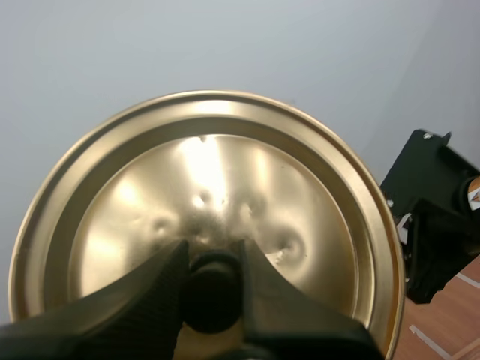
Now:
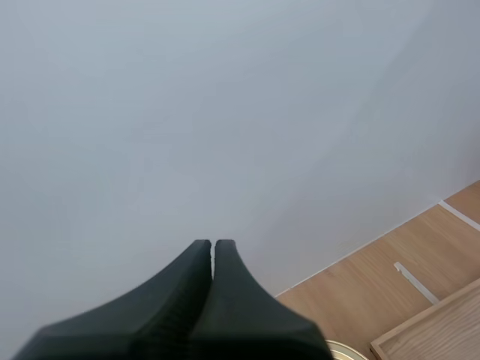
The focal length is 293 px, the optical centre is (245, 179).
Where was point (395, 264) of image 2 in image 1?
[409, 326]
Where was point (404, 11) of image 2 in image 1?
[358, 127]
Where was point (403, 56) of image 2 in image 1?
[367, 154]
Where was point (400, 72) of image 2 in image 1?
[368, 164]
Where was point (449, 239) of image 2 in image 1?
[457, 301]
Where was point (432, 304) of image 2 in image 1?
out of view
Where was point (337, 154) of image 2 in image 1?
hidden
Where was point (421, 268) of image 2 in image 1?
[434, 329]
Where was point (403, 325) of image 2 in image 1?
out of view
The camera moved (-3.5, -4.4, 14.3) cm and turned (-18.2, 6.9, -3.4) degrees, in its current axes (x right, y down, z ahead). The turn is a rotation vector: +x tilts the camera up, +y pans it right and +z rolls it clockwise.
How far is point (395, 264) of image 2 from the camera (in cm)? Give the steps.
In image 1: (409, 326)
Lens distortion: small
Without the rotation = (409, 326) rotated by (18.2, -6.9, 3.4) degrees = (347, 225)
Parallax in x = 347 - 395 = -48 px
Pixels from centre = 347 - 245 = 102 px
Depth = (focal length × move right - pixels from centre × move ahead) / parallax = (293 × (-3.5) - 102 × 14.3) / (-48) = (-1025.5 - 1458.6) / (-48) = -2484.1 / (-48) = 51.8 cm
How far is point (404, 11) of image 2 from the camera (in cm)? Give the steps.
In image 1: (358, 127)
Lens distortion: small
Without the rotation = (358, 127) rotated by (18.2, -6.9, 3.4) degrees = (335, 33)
Parallax in x = 335 - 404 = -69 px
Pixels from centre = 335 - 245 = 90 px
Depth = (focal length × move right - pixels from centre × move ahead) / parallax = (293 × (-3.5) - 90 × 14.3) / (-69) = (-1025.5 - 1287) / (-69) = -2312.5 / (-69) = 33.5 cm
